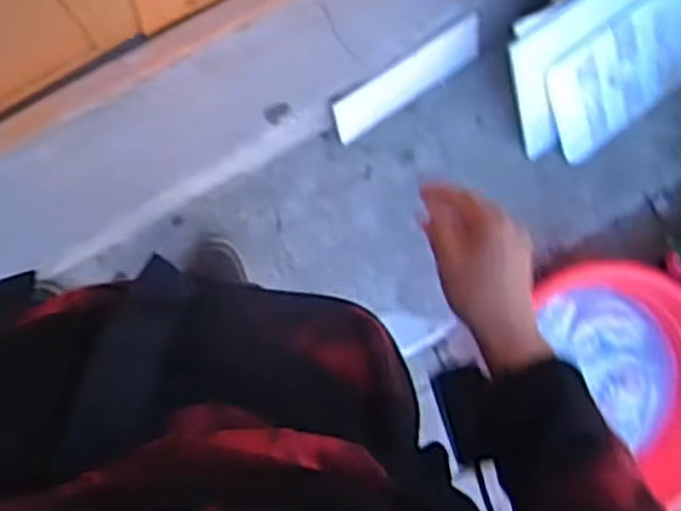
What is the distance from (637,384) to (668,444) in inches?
4.70

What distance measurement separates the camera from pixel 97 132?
1243 millimetres

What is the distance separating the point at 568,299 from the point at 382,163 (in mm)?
403

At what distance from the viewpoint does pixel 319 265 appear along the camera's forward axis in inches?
58.28

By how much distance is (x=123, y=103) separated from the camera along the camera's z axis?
124.0 cm

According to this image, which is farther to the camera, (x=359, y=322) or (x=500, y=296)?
(x=500, y=296)

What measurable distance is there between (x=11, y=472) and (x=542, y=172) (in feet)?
4.198

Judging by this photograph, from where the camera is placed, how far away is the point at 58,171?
124.8 centimetres

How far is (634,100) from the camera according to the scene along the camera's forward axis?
1519mm

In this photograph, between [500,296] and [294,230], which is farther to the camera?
[294,230]

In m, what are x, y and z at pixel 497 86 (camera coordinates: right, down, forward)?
(0.277, -0.304, 1.456)

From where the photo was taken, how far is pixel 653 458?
160.0cm

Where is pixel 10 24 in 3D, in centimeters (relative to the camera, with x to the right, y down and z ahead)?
(-44.0, -30.7, 104.5)

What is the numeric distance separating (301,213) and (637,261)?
0.614 metres

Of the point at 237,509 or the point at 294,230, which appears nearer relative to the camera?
the point at 237,509

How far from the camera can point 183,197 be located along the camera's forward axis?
1406 millimetres

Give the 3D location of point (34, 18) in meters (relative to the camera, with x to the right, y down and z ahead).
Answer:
(-0.410, -0.317, 1.052)

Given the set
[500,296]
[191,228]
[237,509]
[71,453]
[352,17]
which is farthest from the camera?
[191,228]

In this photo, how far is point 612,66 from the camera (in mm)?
1416

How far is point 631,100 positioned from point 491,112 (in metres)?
0.268

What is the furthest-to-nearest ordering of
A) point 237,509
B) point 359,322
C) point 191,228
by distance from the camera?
point 191,228
point 359,322
point 237,509

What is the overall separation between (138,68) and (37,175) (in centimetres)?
22.6

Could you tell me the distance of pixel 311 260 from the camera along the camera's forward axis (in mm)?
1476
